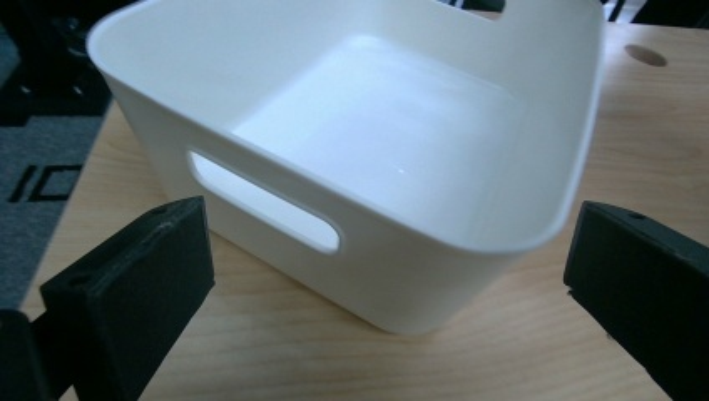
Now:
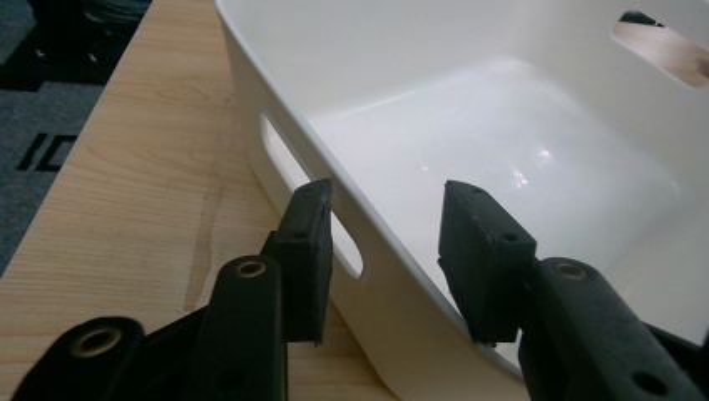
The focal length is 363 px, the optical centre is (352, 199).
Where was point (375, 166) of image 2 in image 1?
[354, 142]
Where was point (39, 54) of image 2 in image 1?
[25, 90]
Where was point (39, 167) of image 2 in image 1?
[31, 198]
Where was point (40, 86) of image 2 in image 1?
[27, 120]
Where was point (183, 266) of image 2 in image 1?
hidden
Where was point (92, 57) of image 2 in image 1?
[77, 90]
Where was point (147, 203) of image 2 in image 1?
hidden
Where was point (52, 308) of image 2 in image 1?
hidden
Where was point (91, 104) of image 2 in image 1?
[79, 134]
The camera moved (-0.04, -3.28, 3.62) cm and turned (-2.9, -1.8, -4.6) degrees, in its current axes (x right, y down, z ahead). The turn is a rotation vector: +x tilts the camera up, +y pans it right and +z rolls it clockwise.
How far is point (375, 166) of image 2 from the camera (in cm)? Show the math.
In image 1: (354, 142)
Lens distortion: small
With the camera's turn undone = (354, 142) rotated by (2.9, 1.8, 4.6) degrees = (371, 124)
Shift in y = 124 - 166 = -42 px
Pixels from centre = 124 - 199 = -75 px
Depth = (focal length × move down - pixels from centre × move ahead) / shift = (363 × (-3.28) - (-75) × 3.62) / (-42) = (-1190.64 - (-271.5)) / (-42) = -919.14 / (-42) = 21.9 cm
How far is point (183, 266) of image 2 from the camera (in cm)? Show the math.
In image 1: hidden, so can't triangulate
Depth by eye ≈ 17.0 cm
